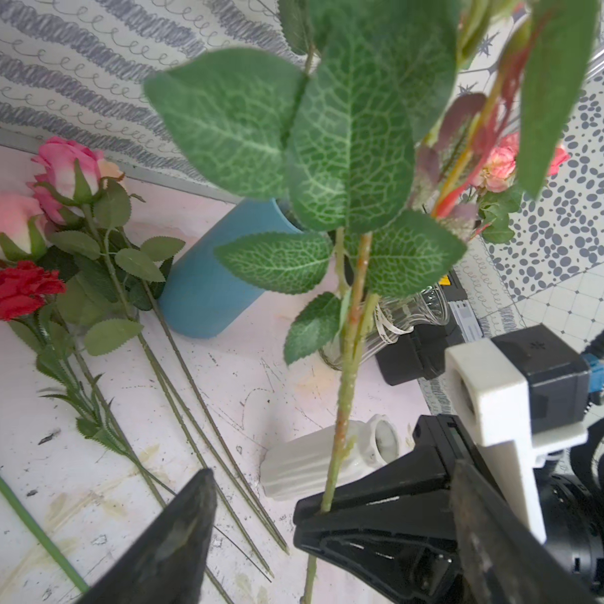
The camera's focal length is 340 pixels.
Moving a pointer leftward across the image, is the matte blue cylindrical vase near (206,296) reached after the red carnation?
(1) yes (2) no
2
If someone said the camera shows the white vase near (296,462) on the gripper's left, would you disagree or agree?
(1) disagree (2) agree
2
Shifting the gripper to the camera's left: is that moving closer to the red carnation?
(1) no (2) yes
2
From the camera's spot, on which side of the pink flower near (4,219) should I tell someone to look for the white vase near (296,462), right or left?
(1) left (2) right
2
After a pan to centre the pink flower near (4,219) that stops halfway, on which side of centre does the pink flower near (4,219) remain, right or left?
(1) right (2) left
2
